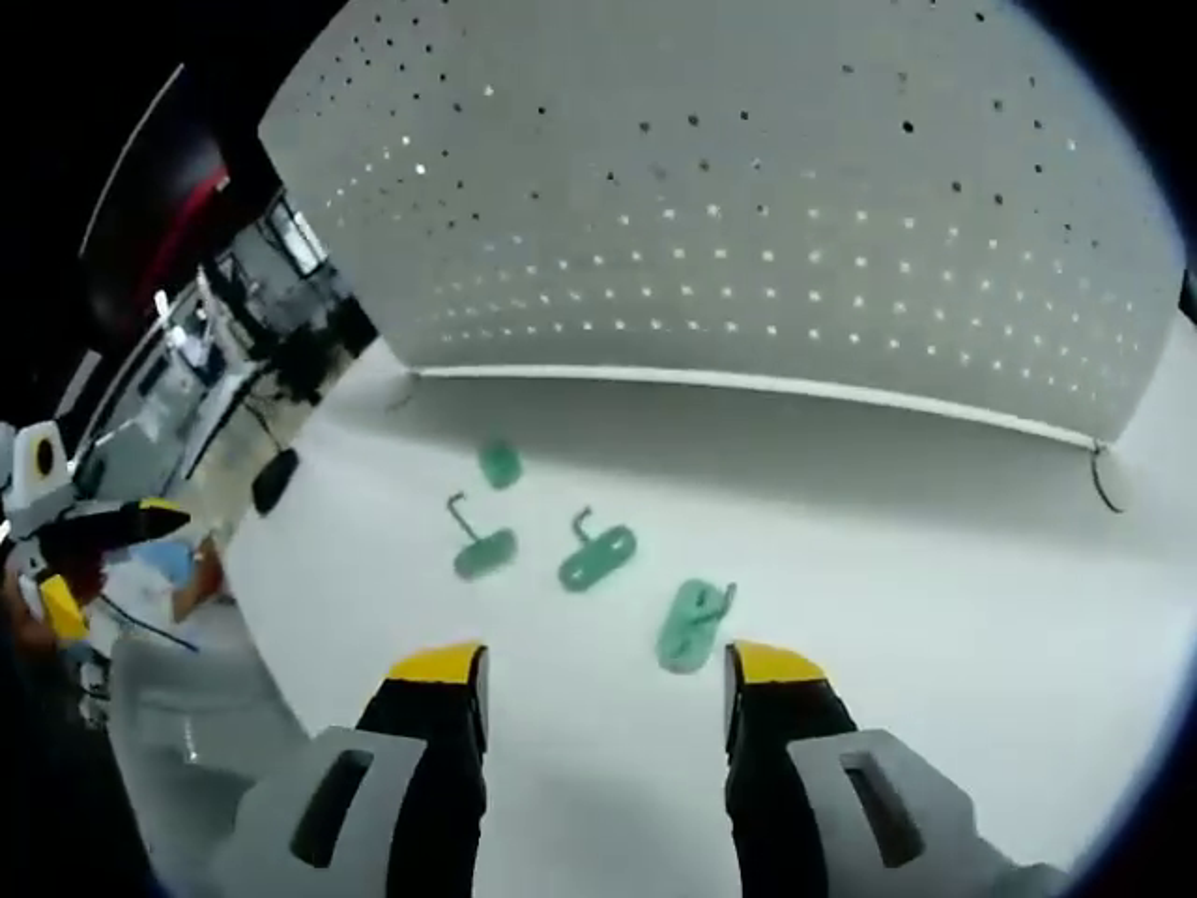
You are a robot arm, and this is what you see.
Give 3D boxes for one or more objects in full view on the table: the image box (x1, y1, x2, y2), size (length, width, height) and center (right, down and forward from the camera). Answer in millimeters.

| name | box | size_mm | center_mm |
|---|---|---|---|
| small green plastic piece | [559, 507, 636, 591] | [39, 31, 17] | [2, 58, 202] |

